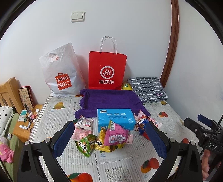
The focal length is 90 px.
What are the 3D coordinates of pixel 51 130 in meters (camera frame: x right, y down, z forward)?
(-0.251, 0.143, 0.288)

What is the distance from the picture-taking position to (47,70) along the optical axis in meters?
0.370

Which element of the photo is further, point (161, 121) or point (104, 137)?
point (161, 121)

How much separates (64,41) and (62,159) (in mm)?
628

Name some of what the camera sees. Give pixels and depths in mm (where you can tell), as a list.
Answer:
- blue tissue pack (116, 118): 330 mm
- purple towel (111, 101): 518 mm
- red paper bag (107, 70): 499 mm
- folded checked cloth (148, 88): 643 mm
- white plastic bag (62, 75): 422 mm
- cluttered wooden nightstand (26, 124)

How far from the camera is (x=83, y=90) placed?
0.518m

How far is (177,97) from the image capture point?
1.958 feet

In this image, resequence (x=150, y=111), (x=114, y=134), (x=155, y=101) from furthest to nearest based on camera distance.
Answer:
(x=155, y=101) > (x=150, y=111) > (x=114, y=134)

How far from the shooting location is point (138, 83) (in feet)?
2.101

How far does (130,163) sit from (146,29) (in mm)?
804

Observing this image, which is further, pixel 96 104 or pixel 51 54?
pixel 96 104

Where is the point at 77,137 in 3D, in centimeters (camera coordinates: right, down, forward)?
(-12.2, 14.9, 28.1)

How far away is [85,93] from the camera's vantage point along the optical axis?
1.683 ft

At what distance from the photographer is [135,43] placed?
20.49 inches

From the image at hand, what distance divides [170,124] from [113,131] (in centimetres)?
36.3

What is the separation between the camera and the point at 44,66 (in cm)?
35.3

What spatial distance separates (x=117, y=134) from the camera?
25.7 centimetres

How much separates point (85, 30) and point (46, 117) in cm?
55.8
